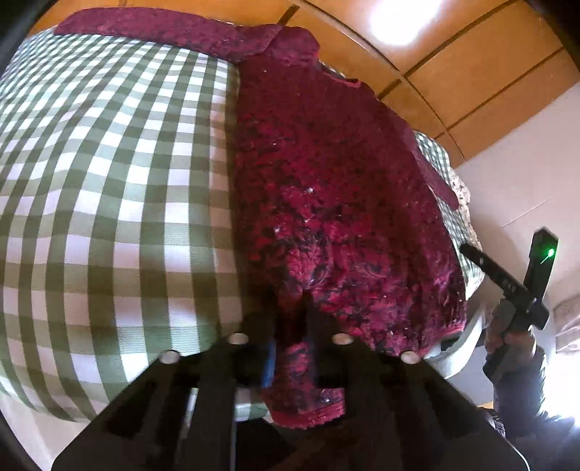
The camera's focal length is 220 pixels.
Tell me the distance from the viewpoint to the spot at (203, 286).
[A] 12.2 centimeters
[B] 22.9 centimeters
A
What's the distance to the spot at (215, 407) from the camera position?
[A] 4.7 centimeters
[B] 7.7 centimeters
A
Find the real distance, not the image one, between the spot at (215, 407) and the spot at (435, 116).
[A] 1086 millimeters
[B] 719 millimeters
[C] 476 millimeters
A
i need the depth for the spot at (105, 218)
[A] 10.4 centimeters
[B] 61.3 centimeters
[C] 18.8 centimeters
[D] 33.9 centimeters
A
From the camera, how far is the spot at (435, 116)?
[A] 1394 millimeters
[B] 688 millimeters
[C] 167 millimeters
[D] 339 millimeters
B
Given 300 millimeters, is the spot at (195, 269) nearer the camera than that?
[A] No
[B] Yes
B
